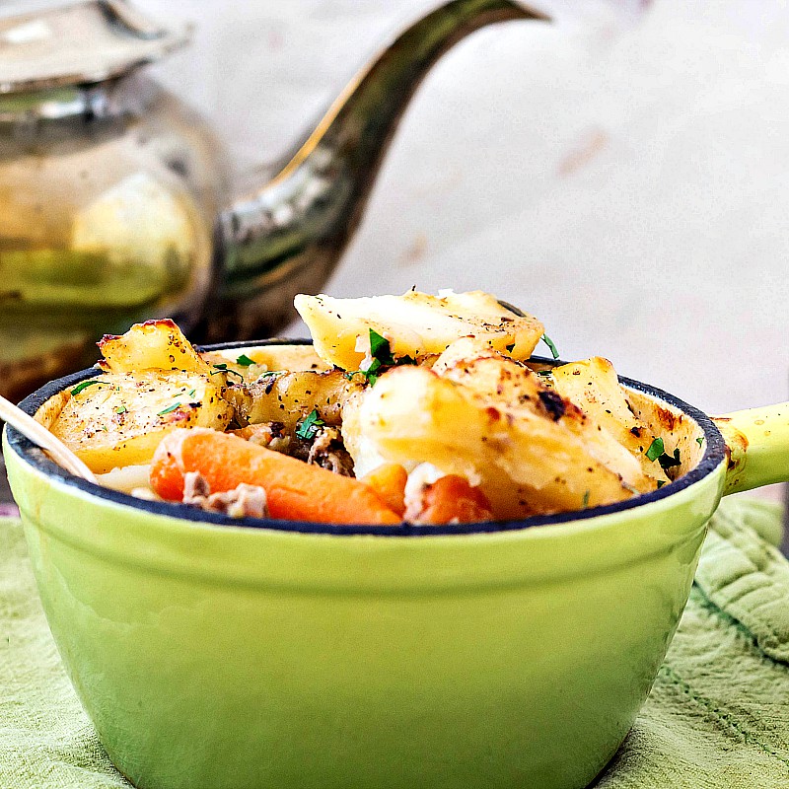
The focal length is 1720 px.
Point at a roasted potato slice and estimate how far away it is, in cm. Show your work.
Pixel: (486, 442)
Edges: (362, 400), (630, 491)
Size in pixels = √((630 - 362)² + (491 - 400)²) = 283 px
True size ≈ 5.1 cm
Depth = focal length · true size / size in pixels = 1720 · 5.1 / 283 = 31.0 cm
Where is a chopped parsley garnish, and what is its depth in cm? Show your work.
Pixel: (379, 359)
Edges: (348, 380), (391, 351)
Size in pixels = √((391 - 348)² + (380 - 351)²) = 52 px
True size ≈ 1.1 cm
Depth = focal length · true size / size in pixels = 1720 · 1.1 / 52 = 36.4 cm
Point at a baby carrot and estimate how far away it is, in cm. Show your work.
Pixel: (266, 473)
Edges: (156, 450), (396, 515)
Size in pixels = √((396 - 156)² + (515 - 450)²) = 249 px
True size ≈ 4.7 cm
Depth = focal length · true size / size in pixels = 1720 · 4.7 / 249 = 32.5 cm
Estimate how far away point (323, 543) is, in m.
0.301
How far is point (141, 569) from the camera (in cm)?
31.6
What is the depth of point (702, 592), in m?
0.452
